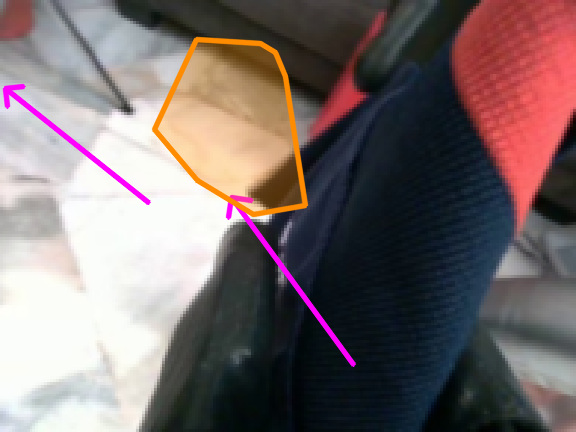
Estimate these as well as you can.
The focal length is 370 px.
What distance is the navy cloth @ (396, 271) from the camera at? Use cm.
5.5 centimetres

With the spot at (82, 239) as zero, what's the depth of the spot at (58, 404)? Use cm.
-15.2 centimetres

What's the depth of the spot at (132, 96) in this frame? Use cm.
102.5 centimetres

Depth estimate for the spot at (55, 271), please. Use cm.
74.2 centimetres

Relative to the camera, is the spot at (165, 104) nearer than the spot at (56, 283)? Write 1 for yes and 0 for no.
0

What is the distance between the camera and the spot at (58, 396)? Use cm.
64.2 centimetres

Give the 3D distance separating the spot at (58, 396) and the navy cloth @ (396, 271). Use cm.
79.8 centimetres

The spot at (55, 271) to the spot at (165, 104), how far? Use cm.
54.3 centimetres

